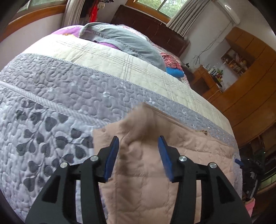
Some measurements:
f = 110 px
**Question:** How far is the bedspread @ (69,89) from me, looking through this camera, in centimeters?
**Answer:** approximately 19.3 centimeters

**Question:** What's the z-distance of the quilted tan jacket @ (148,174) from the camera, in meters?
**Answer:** approximately 0.135 meters

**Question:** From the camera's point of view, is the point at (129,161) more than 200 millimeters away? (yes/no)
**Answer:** no

